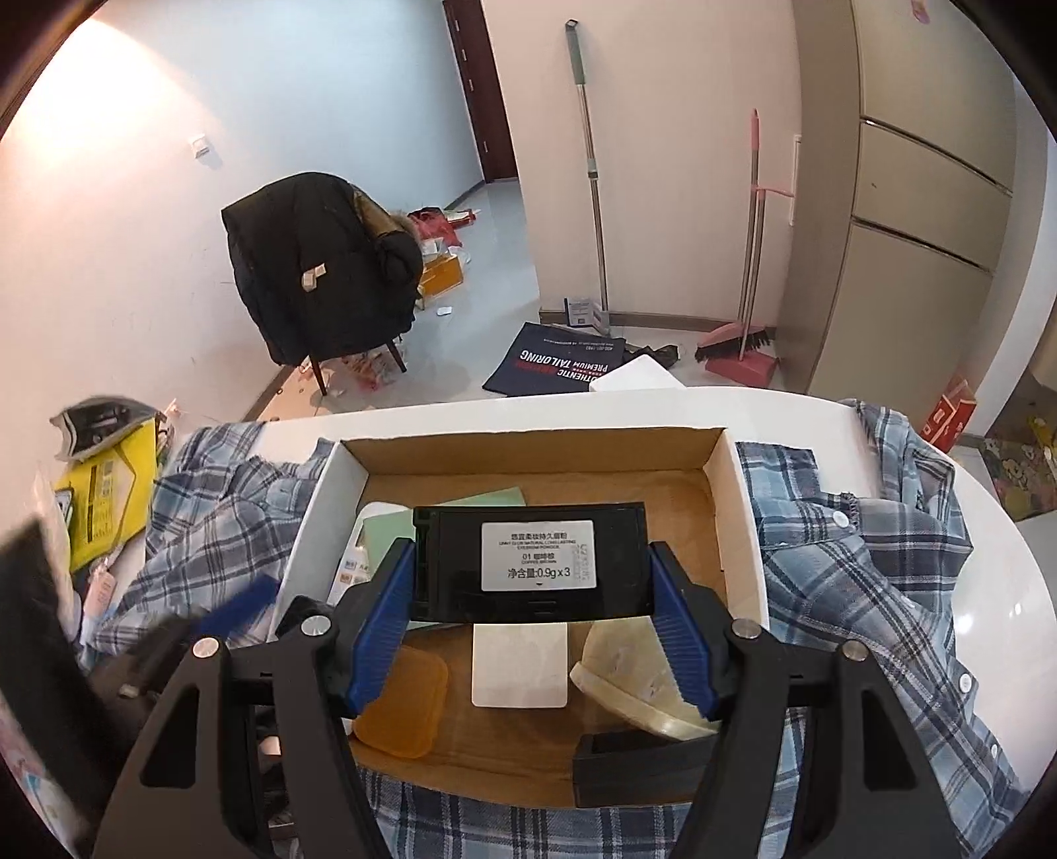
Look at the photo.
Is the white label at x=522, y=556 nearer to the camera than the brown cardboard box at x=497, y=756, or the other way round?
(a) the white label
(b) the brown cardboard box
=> (a) the white label
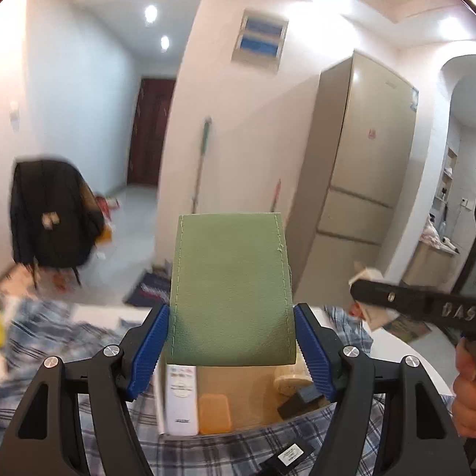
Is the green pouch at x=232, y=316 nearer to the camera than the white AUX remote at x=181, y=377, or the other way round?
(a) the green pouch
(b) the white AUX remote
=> (a) the green pouch
